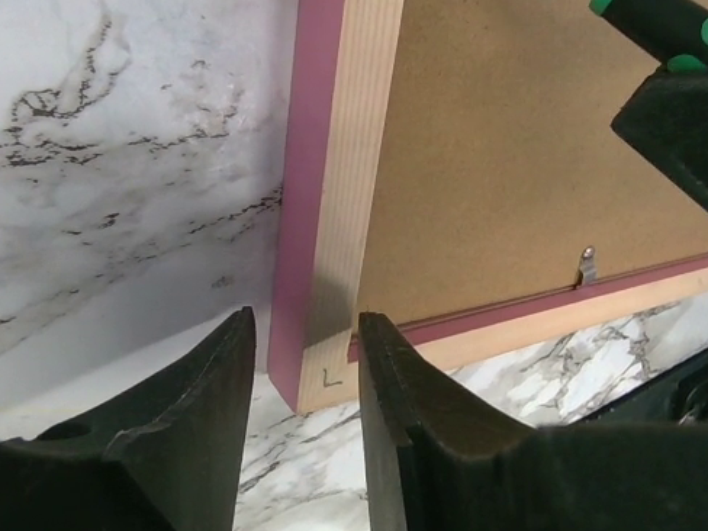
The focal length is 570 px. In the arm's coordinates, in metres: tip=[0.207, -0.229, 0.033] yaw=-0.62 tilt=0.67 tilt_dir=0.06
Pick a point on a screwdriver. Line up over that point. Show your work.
Screwdriver: at (681, 32)
Where the gripper would land: (309, 327)
Gap right in the image: about 0.053 m
Gap up in the image: about 0.074 m
Image right, in the arm's axes = (cos(yaw), sin(yaw)) = (cos(-0.62), sin(-0.62)) = (0.814, -0.581)
Image up, in the arm's axes = (-sin(yaw), cos(yaw)) = (0.581, 0.814)
Move = gap right * image right + gap up * image up = 0.053 * (0.814, -0.581) + 0.074 * (0.581, 0.814) = (0.086, 0.029) m
Goal = tip + move = (0.207, -0.229) + (0.086, 0.029) = (0.293, -0.200) m
Length of the move = sqrt(0.086^2 + 0.029^2) = 0.091 m
Lined up to begin with (within 0.02 m)? 0.091 >= 0.02, so no
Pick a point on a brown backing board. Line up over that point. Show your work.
Brown backing board: at (507, 176)
Where the gripper would land: (309, 327)
Gap right in the image: about 0.077 m
Gap up in the image: about 0.025 m
Image right, in the arm's axes = (cos(yaw), sin(yaw)) = (cos(-0.62), sin(-0.62)) = (0.814, -0.581)
Image up, in the arm's axes = (-sin(yaw), cos(yaw)) = (0.581, 0.814)
Move = gap right * image right + gap up * image up = 0.077 * (0.814, -0.581) + 0.025 * (0.581, 0.814) = (0.077, -0.024) m
Goal = tip + move = (0.207, -0.229) + (0.077, -0.024) = (0.284, -0.253) m
Length of the move = sqrt(0.077^2 + (-0.024)^2) = 0.081 m
Lined up to begin with (within 0.02 m)? 0.081 >= 0.02, so no
